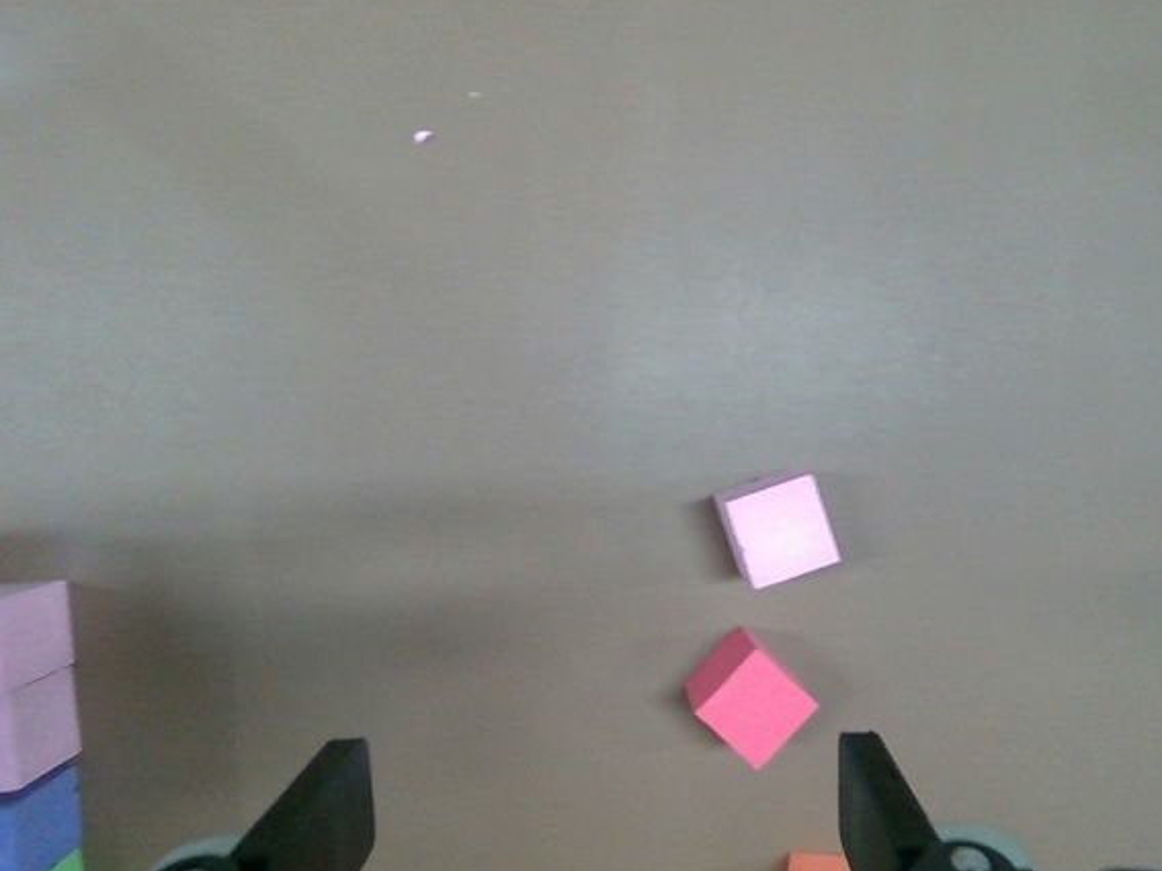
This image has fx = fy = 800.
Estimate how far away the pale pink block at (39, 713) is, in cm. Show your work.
Actual size ≈ 6.2 cm
Opposite edges: (39, 679), (39, 775)
Size in pixels = 775 − 679 = 96 px
Distance = focal length × actual size ÷ size in pixels = 800 × 6.2 ÷ 96 = 51.7 cm
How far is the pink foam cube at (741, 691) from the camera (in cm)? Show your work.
Actual size ≈ 7.7 cm
Opposite edges: (707, 657), (788, 739)
Size in pixels = √((788 − 707)² + (739 − 657)²) = 115 px
Distance = focal length × actual size ÷ size in pixels = 800 × 7.7 ÷ 115 = 53.6 cm
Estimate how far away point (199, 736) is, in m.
0.558
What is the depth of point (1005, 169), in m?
0.566
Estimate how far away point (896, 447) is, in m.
0.574
